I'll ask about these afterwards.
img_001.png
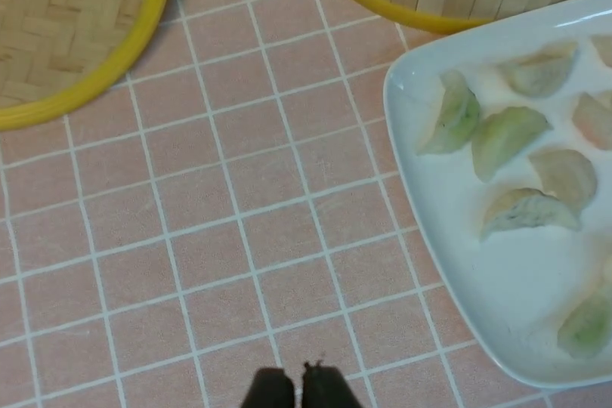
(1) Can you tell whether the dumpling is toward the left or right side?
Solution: Right.
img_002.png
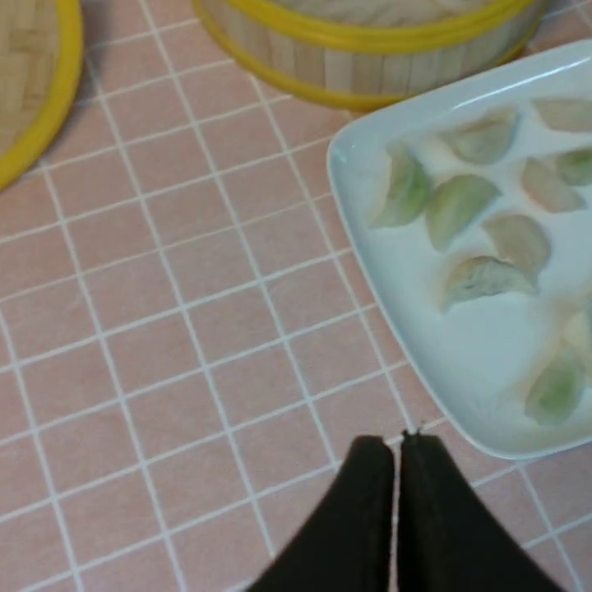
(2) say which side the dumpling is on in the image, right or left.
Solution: Right.
